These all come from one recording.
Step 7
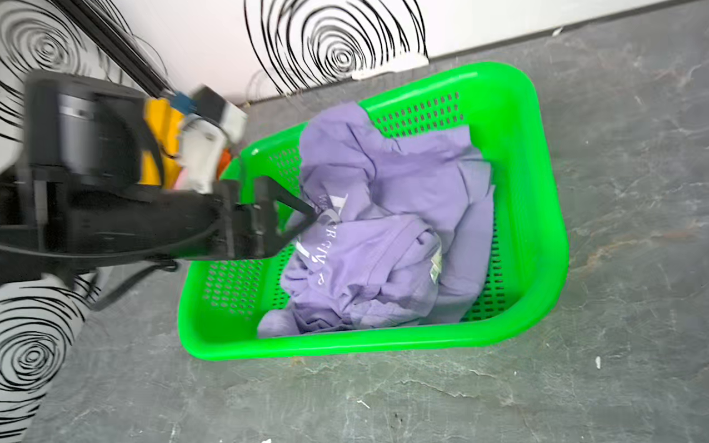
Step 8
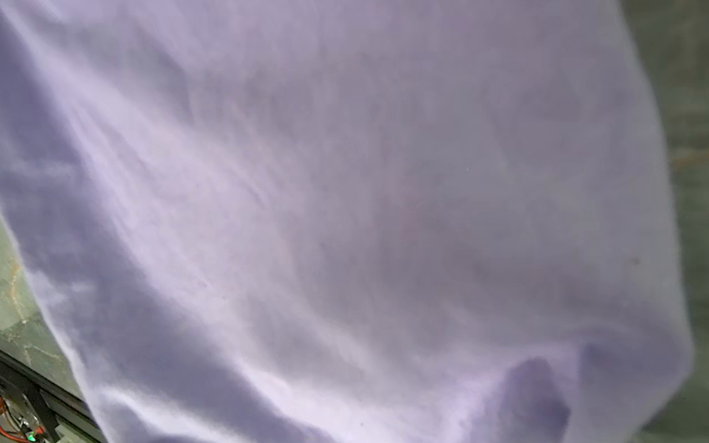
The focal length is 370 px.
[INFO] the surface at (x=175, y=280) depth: 108 millimetres
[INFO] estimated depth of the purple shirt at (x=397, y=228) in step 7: 374 millimetres
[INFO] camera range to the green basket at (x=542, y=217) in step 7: 270 millimetres
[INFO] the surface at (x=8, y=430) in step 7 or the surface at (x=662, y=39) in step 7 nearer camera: the surface at (x=662, y=39) in step 7
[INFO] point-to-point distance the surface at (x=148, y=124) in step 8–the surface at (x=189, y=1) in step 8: 27 millimetres
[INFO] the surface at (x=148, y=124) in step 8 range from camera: 86 millimetres
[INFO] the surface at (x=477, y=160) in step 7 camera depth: 414 millimetres
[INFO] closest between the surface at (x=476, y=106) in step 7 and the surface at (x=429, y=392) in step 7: the surface at (x=429, y=392) in step 7
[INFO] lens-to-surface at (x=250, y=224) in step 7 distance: 328 millimetres
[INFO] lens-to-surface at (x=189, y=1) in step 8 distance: 73 millimetres
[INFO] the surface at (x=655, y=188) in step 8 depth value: 64 millimetres
